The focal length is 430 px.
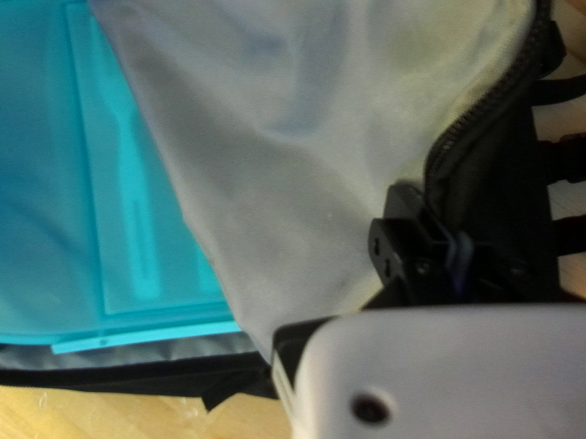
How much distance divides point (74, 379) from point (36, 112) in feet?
0.503

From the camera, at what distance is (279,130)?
0.610ft

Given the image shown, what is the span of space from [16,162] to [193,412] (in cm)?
21.6

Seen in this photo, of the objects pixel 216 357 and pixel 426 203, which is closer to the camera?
pixel 426 203

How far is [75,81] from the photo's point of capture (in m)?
0.225

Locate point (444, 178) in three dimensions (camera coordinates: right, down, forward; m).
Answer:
(0.046, -0.013, 0.138)

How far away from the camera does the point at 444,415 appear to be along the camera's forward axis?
0.067m

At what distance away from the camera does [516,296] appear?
113 millimetres

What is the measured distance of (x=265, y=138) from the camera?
188mm

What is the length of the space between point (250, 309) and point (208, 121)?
3.40 inches

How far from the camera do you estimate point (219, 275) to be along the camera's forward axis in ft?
0.627

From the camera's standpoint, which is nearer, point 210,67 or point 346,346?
point 346,346

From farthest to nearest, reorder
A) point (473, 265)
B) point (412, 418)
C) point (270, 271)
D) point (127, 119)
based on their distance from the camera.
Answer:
1. point (127, 119)
2. point (270, 271)
3. point (473, 265)
4. point (412, 418)

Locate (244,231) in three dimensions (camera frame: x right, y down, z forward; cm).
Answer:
(-2.1, 0.5, 18.9)

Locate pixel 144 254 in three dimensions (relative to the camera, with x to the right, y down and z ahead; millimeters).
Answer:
(-82, 19, 232)

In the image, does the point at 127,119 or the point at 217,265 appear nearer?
the point at 217,265

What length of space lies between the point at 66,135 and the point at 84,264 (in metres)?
0.072

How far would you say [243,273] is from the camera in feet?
0.619

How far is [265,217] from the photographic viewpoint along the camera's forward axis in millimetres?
188

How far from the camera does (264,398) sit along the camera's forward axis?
323 millimetres

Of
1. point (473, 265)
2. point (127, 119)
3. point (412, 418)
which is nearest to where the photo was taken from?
point (412, 418)

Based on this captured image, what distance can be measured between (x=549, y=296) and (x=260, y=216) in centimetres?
10.9

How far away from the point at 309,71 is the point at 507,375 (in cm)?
14.3
